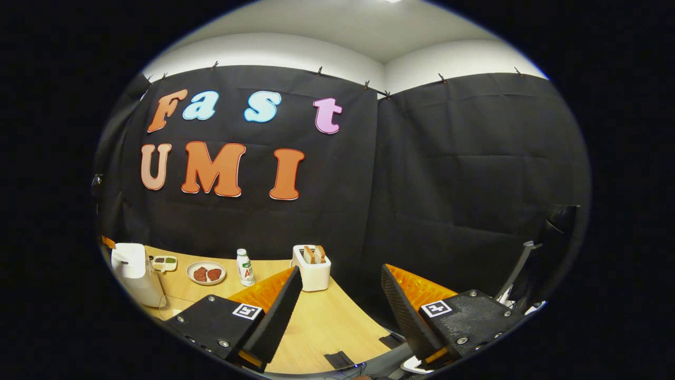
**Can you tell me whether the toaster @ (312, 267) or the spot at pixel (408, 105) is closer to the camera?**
The toaster @ (312, 267)

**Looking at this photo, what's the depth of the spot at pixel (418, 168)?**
About 85.3 cm

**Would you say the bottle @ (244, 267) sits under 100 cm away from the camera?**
Yes

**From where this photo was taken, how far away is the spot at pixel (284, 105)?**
About 83.2 cm

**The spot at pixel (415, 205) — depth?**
About 84.3 cm

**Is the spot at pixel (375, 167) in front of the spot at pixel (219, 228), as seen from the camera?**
No

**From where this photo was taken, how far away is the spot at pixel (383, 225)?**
About 99.6 cm

